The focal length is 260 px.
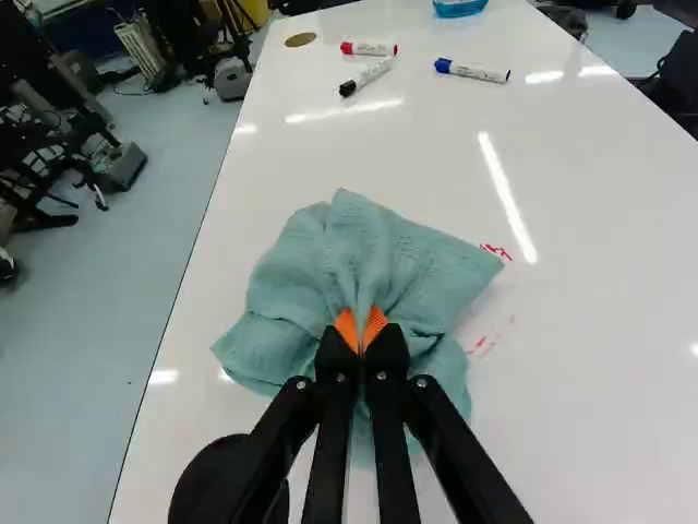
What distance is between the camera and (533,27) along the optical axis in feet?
1.54

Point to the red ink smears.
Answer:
(495, 250)

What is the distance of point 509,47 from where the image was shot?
1.438ft

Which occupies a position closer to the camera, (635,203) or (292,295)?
(292,295)

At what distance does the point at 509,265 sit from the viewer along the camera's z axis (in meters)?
0.23

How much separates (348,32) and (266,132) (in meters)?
0.38

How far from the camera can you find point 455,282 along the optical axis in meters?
0.21

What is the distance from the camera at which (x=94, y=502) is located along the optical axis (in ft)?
2.73

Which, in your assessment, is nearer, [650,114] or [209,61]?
[650,114]

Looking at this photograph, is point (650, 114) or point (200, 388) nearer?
point (200, 388)

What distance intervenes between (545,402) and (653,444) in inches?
2.53

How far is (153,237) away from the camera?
147.7 cm

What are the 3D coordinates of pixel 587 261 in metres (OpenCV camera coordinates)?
(0.198, -0.010, 0.226)

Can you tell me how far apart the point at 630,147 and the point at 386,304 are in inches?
13.55

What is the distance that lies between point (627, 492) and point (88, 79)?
4633 millimetres

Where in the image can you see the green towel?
(376, 257)

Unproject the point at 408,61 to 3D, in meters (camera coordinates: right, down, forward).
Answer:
(0.084, -0.375, 0.460)

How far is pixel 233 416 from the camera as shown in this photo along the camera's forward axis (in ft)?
0.62

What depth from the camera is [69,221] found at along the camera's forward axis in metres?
1.65
